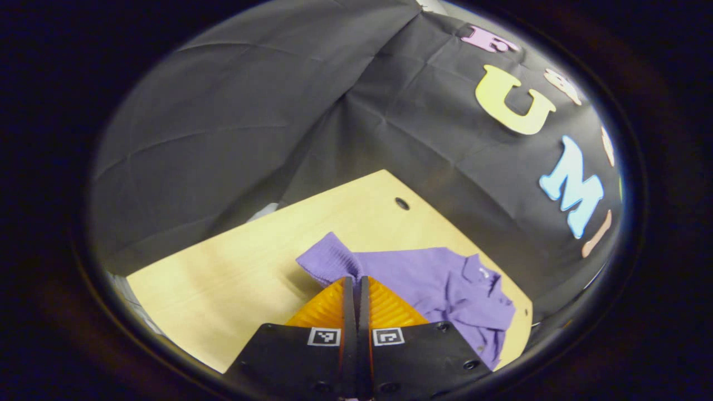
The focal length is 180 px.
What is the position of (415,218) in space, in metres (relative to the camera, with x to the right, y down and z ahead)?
(0.190, 0.050, 0.553)

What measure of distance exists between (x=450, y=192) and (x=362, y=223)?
0.434m

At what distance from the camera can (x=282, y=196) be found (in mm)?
1151

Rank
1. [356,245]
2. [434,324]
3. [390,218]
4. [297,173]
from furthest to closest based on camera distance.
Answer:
[297,173] > [390,218] > [356,245] > [434,324]

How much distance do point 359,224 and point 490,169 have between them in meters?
0.557

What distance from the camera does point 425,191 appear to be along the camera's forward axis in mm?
700

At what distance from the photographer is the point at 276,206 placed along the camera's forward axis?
3.758 ft

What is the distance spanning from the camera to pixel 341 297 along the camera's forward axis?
4.25 inches

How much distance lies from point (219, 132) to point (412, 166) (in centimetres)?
82.1

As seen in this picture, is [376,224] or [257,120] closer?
[376,224]

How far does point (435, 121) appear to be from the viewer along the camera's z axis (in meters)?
0.605

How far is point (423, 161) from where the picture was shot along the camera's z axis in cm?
67.9

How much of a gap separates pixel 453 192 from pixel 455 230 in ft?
0.571

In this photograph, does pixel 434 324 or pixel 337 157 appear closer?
pixel 434 324

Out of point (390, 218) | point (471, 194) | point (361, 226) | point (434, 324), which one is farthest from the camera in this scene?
point (471, 194)

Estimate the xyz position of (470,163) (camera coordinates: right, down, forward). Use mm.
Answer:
(439, -180, 570)

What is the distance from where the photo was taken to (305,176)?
3.596ft

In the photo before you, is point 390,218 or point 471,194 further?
point 471,194

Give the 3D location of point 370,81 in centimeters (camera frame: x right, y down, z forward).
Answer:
(7.1, -71.1, 69.8)

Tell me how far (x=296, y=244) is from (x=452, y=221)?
62.2 cm

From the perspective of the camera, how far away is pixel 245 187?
2.620 feet

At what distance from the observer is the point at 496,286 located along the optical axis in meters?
0.384

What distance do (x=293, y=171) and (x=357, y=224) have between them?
813 millimetres
